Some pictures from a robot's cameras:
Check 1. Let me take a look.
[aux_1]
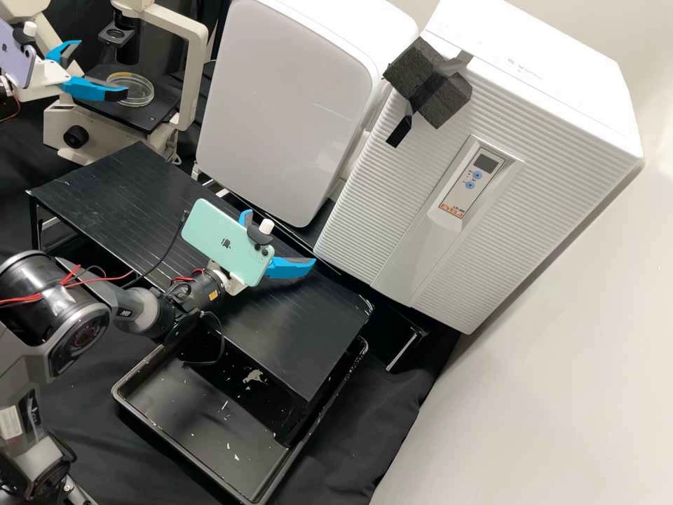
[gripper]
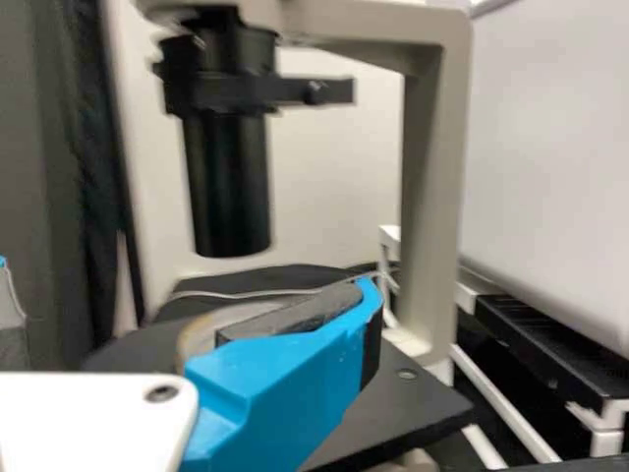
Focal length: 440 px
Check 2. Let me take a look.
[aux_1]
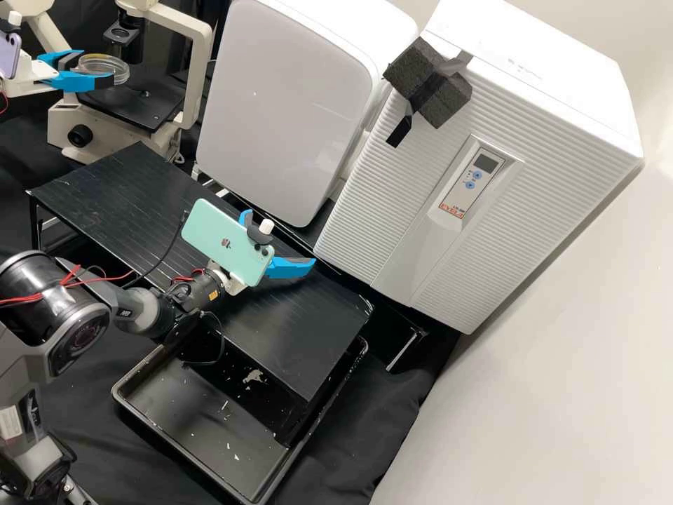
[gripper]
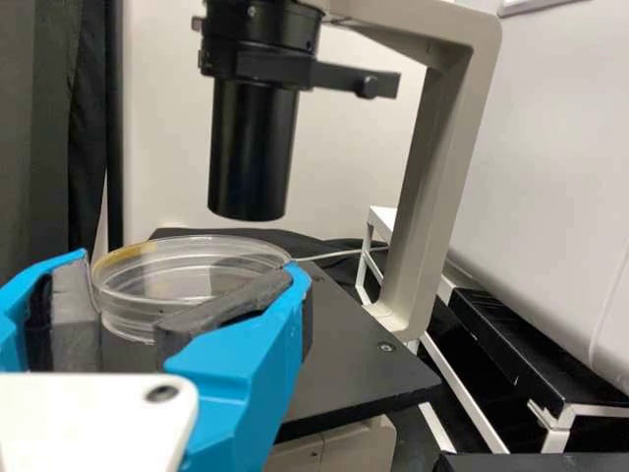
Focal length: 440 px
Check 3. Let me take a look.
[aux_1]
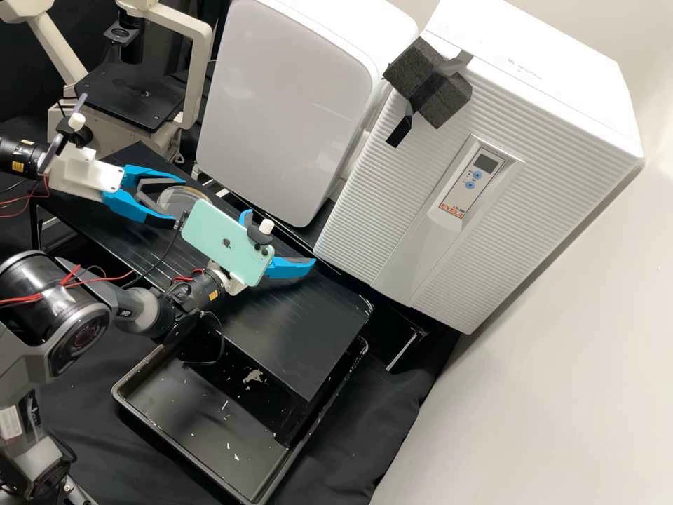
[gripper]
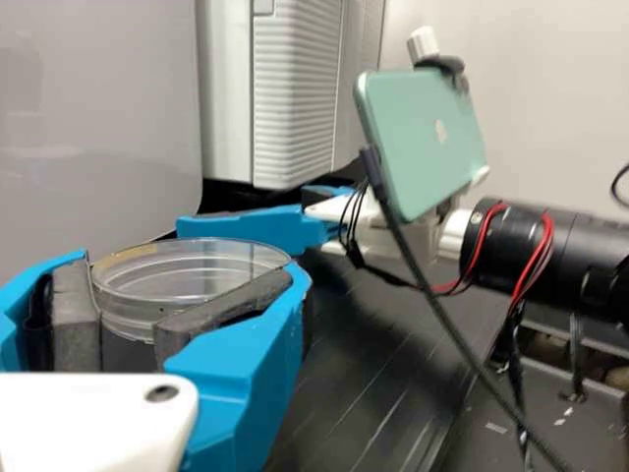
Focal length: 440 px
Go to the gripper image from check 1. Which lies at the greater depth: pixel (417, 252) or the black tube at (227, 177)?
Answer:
pixel (417, 252)
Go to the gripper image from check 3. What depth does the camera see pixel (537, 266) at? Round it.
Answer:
23 cm
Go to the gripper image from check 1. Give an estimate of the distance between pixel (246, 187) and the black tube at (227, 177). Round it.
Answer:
1 cm
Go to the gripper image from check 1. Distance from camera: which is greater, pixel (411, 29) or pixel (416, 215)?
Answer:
pixel (416, 215)
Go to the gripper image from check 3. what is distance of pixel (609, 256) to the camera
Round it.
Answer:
22 cm
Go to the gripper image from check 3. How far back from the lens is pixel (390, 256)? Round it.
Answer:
29 cm
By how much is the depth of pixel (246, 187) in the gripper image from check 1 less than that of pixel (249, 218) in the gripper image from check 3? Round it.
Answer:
10 cm
